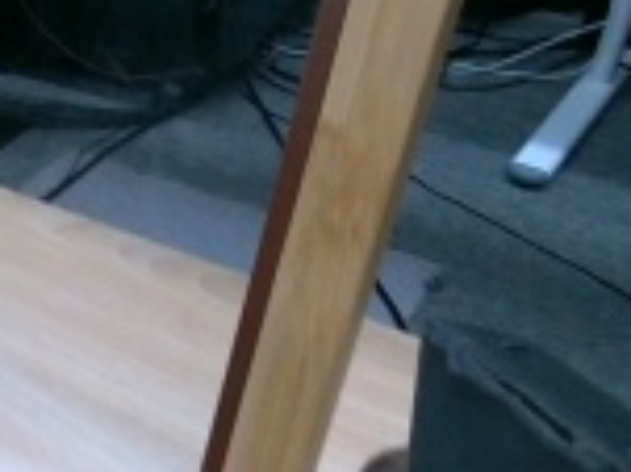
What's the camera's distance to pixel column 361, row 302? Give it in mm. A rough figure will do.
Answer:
193 millimeters
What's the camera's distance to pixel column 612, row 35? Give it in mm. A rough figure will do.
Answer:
1865 millimeters
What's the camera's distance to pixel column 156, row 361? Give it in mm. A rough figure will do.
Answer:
229 millimeters
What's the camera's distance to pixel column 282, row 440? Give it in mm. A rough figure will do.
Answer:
202 millimeters
